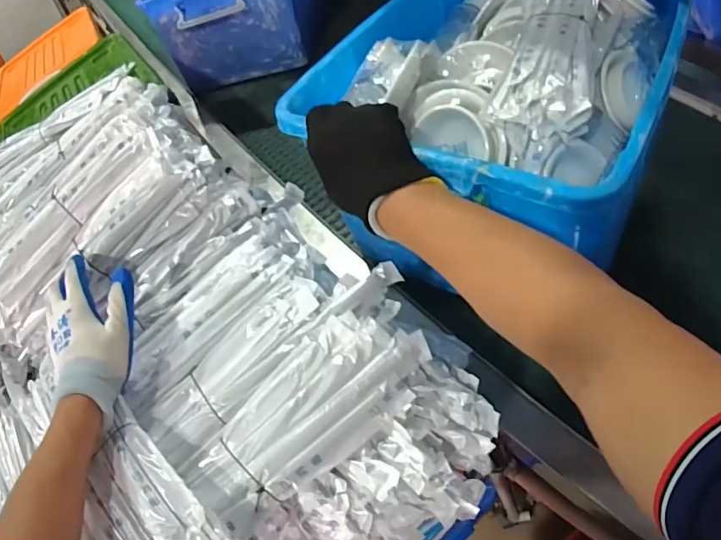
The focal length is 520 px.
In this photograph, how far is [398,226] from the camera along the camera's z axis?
398 mm

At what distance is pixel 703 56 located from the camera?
797 millimetres

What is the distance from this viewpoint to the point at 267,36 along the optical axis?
42.60 inches

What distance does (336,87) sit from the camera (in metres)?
0.598

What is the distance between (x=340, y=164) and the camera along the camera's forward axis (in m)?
0.444

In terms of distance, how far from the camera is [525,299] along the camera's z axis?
1.004 ft

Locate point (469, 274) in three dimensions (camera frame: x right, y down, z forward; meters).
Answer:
(0.073, 0.003, 0.347)

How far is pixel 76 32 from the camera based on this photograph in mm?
1201

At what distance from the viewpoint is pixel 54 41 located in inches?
49.85

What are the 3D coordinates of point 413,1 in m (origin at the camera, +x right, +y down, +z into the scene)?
(0.067, -0.379, 0.666)

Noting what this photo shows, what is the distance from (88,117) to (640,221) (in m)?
0.851

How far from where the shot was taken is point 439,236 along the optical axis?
1.218 feet

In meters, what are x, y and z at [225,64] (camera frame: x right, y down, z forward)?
(-0.336, -0.474, 1.145)
